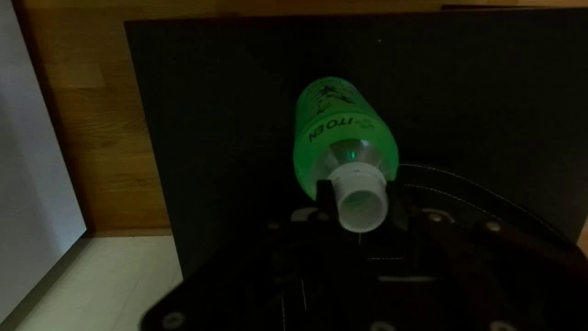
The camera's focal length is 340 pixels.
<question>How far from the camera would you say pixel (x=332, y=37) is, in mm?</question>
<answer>340 millimetres.</answer>
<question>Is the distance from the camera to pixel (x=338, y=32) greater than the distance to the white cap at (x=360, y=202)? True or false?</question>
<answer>True.</answer>
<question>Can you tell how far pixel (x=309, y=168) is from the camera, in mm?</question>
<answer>203 millimetres.</answer>
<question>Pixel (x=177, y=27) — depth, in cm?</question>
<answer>33.3 centimetres.</answer>
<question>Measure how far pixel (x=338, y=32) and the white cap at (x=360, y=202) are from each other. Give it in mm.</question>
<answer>227 millimetres.</answer>
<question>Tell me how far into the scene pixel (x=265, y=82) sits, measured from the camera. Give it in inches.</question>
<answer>14.2 inches.</answer>
